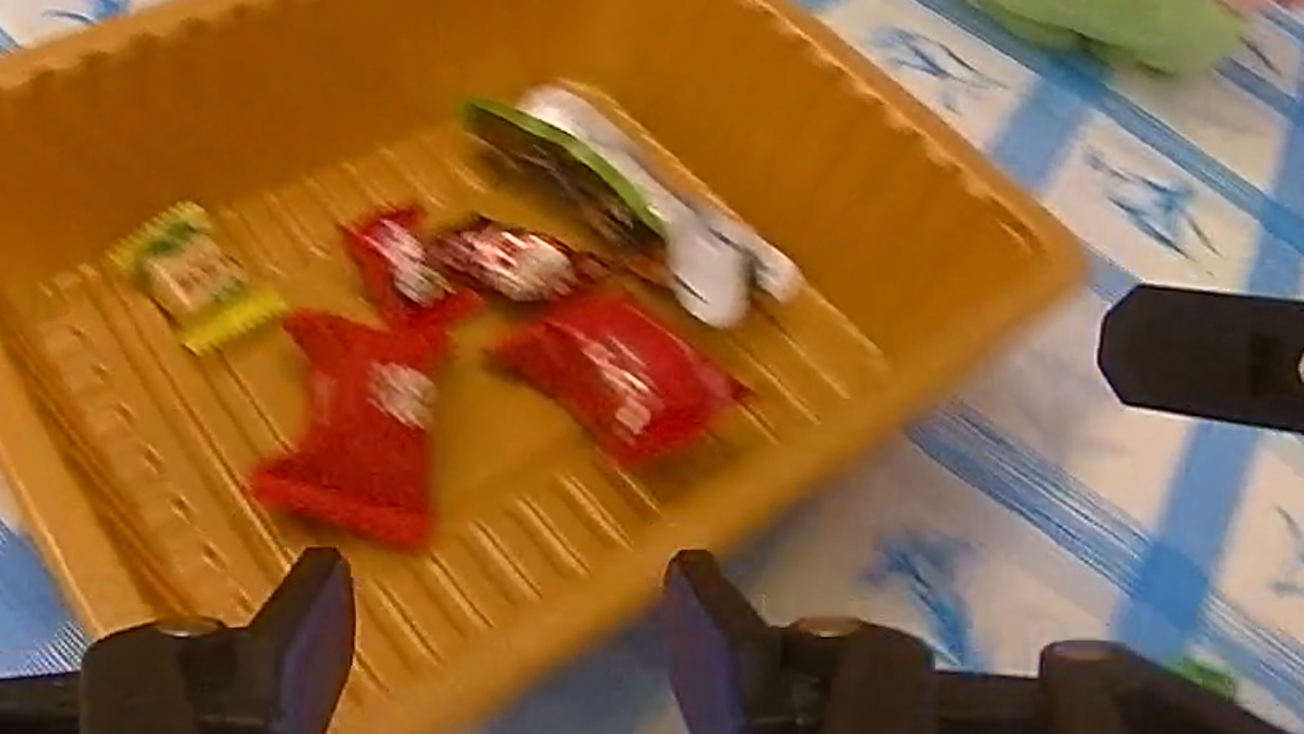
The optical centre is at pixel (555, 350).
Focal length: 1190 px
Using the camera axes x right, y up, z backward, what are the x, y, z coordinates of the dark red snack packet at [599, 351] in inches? (0.9, -0.7, -12.2)
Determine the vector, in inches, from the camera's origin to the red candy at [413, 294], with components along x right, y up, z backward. (-1.1, -0.1, -13.0)
